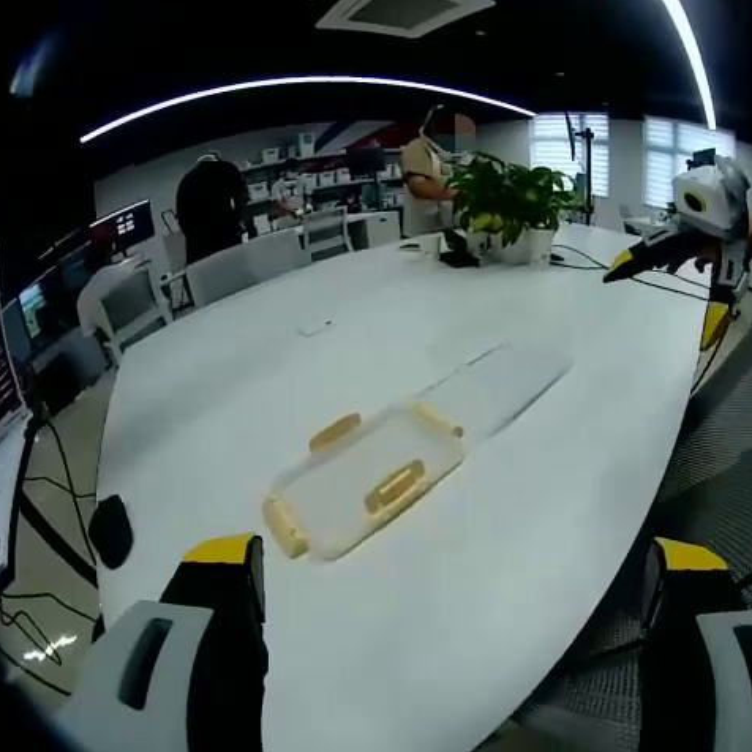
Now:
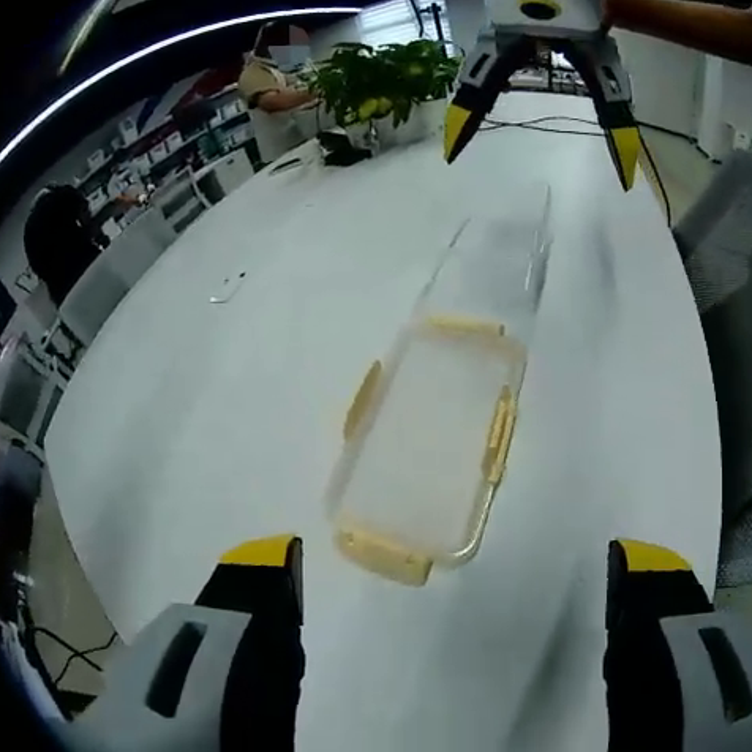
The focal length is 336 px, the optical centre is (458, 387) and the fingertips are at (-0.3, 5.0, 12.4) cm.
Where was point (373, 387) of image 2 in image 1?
[347, 431]
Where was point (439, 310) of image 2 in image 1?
[427, 405]
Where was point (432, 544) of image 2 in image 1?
[317, 536]
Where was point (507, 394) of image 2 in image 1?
[420, 468]
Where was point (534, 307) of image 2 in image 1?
[494, 432]
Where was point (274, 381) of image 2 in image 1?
[300, 401]
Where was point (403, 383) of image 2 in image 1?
[372, 440]
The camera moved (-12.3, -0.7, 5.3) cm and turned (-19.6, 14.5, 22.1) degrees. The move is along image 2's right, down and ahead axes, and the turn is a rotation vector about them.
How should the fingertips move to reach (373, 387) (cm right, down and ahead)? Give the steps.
Match in image 1: (347, 431)
Lens distortion: small
Corrected for the turn = (347, 431) rotated by (19.6, -14.5, -22.1) degrees = (250, 377)
Shift in x = 250 − 373 = -123 px
Pixels from centre = 250 − 458 = -208 px
Depth = (focal length × move right − pixels from centre × move ahead) ÷ shift = (336 × (-12.3) − (-208) × 5.3) ÷ (-123) = (-4132.8 − (-1102.4)) ÷ (-123) = -3030.4 ÷ (-123) = 24.6 cm
Right of the camera = (x − centre x) × depth ÷ focal length = (373 − 458) × 24.6 ÷ 336 = -6.2 cm
Down from the camera = (y − centre y) × depth ÷ focal length = (387 − 387) × 24.6 ÷ 336 = 0.0 cm
From the fingertips = (right, down, depth) − fingertips = (-6.2, 0.0, 24.6) − (-0.3, 5.0, 12.4) = (-5.9, -5.0, 12.2) cm
Is that point where the fingertips would close? no
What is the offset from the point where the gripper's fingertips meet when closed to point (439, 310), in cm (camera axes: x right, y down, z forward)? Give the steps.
Match in image 1: (427, 405)
Lens distortion: small
Corrected for the turn = (427, 405) rotated by (19.6, -14.5, -22.1) degrees = (323, 317)
Shift in x = 323 − 439 = -116 px
Pixels from centre = 323 − 458 = -135 px
Depth = (focal length × move right − pixels from centre × move ahead) ÷ shift = (336 × (-12.3) − (-135) × 5.3) ÷ (-116) = (-4132.8 − (-715.5)) ÷ (-116) = -3417.3 ÷ (-116) = 29.5 cm
Right of the camera = (x − centre x) × depth ÷ focal length = (439 − 458) × 29.5 ÷ 336 = -1.7 cm
Down from the camera = (y − centre y) × depth ÷ focal length = (310 − 387) × 29.5 ÷ 336 = -6.8 cm
From the fingertips = (right, down, depth) − fingertips = (-1.7, -6.8, 29.5) − (-0.3, 5.0, 12.4) = (-1.4, -11.8, 17.1) cm
Is that point where the fingertips would close? no
